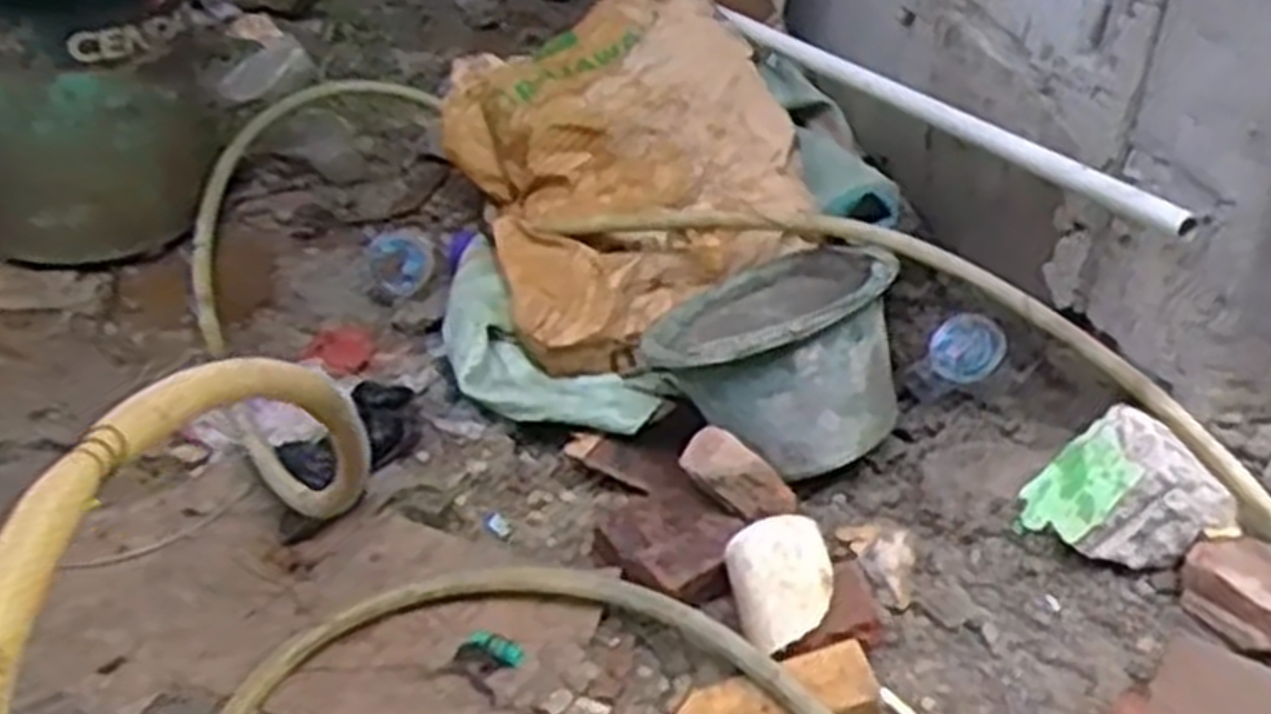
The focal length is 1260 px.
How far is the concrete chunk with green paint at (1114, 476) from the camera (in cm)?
108.0
